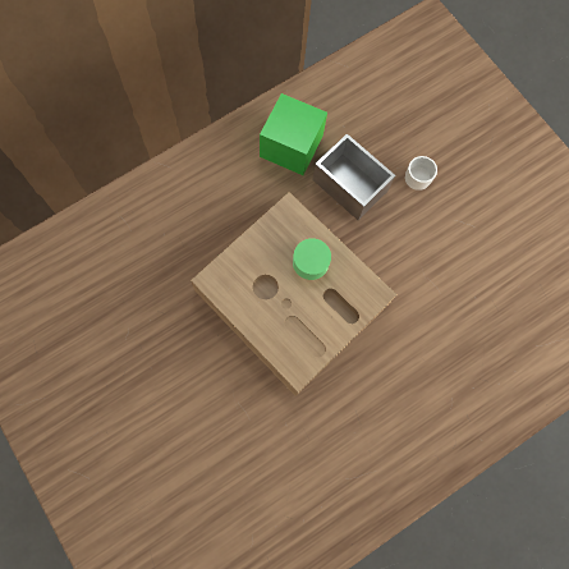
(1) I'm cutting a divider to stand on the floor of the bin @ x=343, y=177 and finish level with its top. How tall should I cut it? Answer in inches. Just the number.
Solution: 1.7
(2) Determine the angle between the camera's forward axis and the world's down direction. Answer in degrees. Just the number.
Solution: 15
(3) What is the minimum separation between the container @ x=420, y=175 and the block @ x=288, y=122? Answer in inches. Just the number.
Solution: 4.4
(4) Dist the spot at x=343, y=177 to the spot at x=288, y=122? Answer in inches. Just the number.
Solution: 3.9
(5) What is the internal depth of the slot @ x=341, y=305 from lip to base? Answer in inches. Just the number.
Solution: 0.6
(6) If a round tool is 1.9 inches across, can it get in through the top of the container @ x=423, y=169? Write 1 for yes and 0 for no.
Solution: 0
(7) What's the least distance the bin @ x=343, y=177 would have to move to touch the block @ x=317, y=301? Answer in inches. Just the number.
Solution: 1.8
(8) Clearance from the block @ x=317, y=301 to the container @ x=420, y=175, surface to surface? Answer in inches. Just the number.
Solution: 4.9
